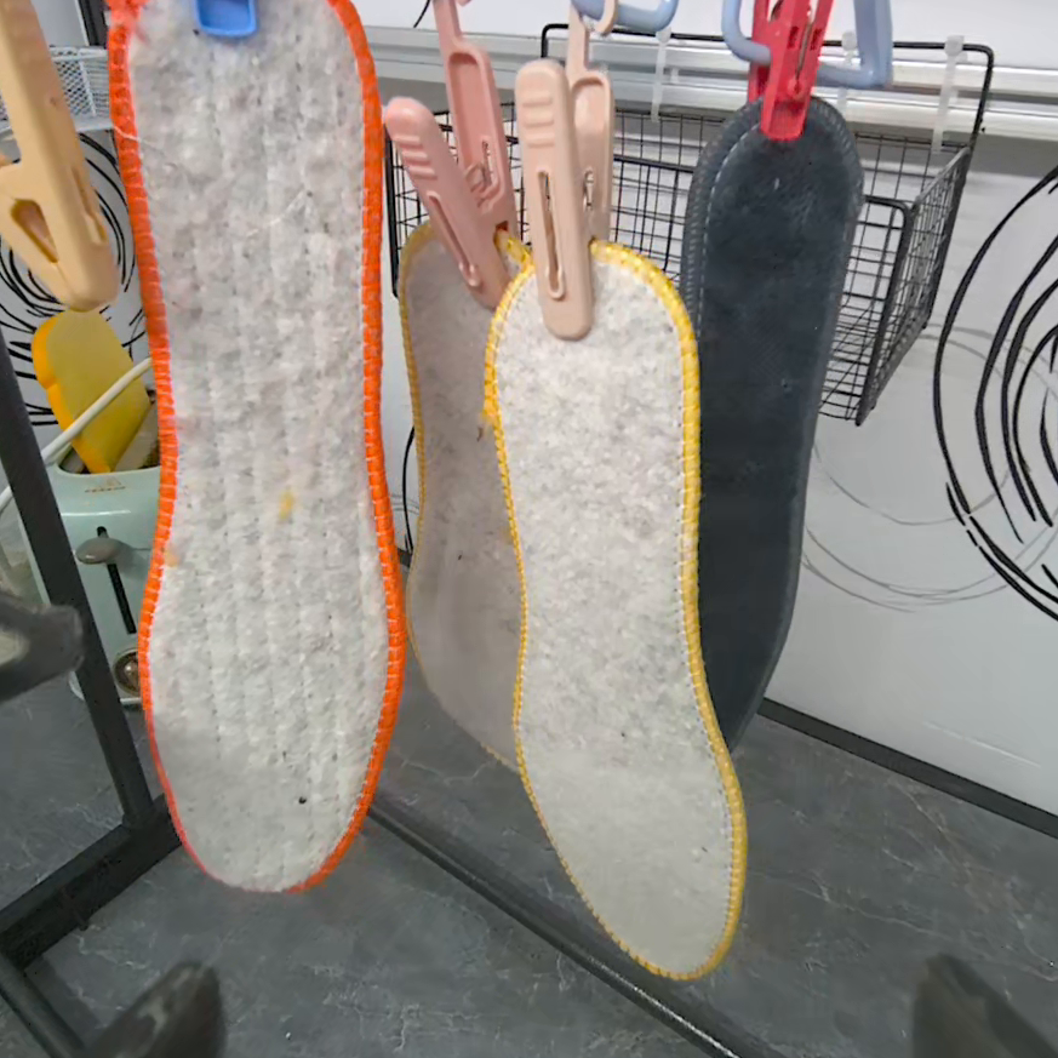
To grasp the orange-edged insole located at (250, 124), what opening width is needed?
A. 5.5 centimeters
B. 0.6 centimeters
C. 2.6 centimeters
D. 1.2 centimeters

A.

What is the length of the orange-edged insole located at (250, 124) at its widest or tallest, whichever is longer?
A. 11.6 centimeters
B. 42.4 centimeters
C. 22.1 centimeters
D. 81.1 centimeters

C.

